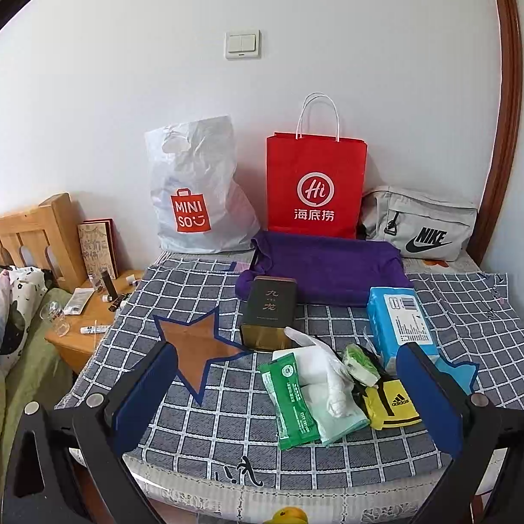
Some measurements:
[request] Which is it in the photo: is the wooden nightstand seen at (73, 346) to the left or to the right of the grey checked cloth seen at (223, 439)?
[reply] left
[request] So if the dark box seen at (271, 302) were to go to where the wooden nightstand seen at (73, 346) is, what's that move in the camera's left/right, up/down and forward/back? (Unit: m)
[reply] left: 0.590, down: 0.171, forward: 0.132
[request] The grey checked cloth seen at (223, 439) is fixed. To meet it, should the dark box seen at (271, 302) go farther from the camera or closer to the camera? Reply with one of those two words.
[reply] closer
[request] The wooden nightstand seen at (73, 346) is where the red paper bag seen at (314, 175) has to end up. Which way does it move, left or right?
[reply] left
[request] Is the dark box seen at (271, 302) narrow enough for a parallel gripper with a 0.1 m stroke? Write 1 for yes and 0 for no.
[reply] 1
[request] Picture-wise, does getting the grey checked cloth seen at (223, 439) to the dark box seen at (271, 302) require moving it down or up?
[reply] up
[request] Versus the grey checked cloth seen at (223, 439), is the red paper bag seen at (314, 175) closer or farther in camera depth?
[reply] farther
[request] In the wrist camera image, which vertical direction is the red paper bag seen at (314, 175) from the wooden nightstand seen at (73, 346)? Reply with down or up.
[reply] up
